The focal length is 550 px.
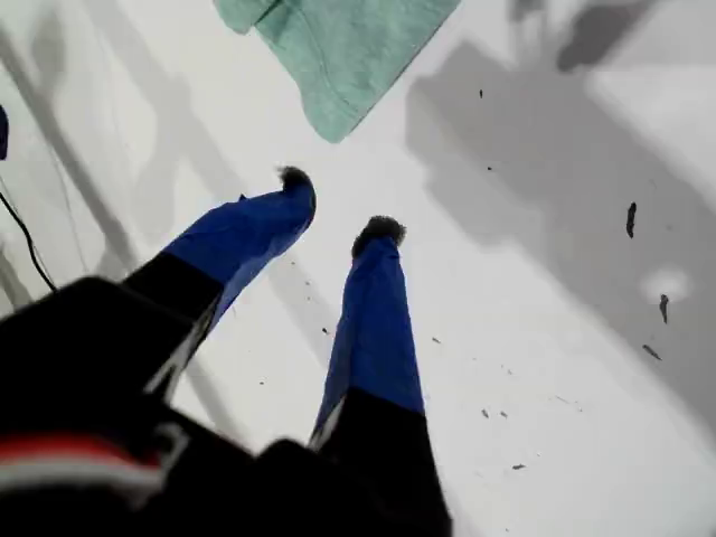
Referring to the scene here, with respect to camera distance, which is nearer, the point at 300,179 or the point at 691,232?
the point at 691,232

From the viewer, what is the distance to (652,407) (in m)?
0.19

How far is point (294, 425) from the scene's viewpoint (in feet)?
1.15

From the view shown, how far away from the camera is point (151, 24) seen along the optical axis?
0.29 meters

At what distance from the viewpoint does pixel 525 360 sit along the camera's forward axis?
21.6cm

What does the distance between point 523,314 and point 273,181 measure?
0.14 m

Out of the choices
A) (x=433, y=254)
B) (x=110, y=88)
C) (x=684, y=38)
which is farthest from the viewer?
(x=110, y=88)

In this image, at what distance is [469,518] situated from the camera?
0.27 m

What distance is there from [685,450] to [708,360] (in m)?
0.04

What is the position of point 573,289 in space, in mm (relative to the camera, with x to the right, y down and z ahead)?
(76, 7, 191)

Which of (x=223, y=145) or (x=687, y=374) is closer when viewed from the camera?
(x=687, y=374)

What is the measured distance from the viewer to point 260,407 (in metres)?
0.37

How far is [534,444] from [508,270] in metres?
0.08

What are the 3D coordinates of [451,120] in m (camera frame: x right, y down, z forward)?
(0.035, -0.053, 0.197)

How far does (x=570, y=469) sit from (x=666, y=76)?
150 mm

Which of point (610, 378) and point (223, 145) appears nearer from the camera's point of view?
point (610, 378)

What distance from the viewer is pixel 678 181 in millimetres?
158

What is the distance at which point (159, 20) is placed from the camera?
0.29m

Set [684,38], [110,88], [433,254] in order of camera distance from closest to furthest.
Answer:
[684,38]
[433,254]
[110,88]

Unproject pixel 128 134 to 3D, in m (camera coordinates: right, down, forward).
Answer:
(-0.145, -0.086, 0.353)

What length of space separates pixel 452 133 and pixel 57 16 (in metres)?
0.30

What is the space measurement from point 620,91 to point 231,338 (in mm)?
275

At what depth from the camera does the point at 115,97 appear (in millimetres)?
346
